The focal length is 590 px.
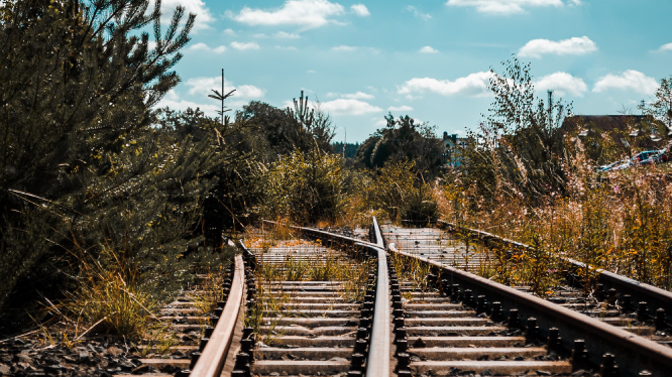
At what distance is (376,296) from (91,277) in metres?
2.20

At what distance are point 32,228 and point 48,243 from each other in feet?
0.97

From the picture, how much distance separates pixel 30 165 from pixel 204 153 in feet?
8.56

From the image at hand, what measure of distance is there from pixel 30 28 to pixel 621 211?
578cm

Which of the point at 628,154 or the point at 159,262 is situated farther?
the point at 628,154

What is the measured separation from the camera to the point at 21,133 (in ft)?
13.0

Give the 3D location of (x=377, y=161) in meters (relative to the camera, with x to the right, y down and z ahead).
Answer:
(4.22, -2.69, 59.30)

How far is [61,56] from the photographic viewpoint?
4.40 m

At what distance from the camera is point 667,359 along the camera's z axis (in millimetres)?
2906

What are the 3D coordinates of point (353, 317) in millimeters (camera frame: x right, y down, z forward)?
(145, 1054, 4836)

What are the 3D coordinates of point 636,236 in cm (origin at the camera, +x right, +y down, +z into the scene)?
(285, 46, 555)

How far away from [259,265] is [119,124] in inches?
107

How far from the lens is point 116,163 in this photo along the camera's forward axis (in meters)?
5.58

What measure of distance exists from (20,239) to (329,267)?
3.75 metres

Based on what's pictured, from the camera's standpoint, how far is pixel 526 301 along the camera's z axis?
4.52 m

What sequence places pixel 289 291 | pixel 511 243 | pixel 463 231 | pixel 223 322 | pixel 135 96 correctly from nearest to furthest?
pixel 223 322 < pixel 135 96 < pixel 289 291 < pixel 511 243 < pixel 463 231

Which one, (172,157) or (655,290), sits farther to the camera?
(172,157)

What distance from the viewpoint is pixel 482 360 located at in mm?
3639

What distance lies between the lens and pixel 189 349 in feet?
12.7

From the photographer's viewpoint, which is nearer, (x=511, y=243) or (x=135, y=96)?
(x=135, y=96)

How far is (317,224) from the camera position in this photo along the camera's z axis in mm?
14891

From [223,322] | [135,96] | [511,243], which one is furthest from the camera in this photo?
[511,243]

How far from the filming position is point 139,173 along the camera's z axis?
486 centimetres
